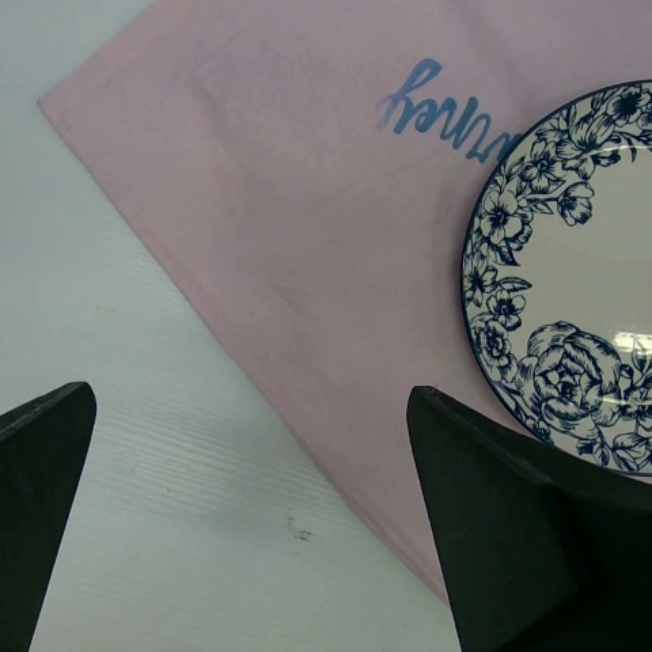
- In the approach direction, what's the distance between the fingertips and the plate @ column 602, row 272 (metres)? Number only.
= 0.139
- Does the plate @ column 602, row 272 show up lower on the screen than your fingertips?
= no
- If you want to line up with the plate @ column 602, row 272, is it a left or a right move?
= right
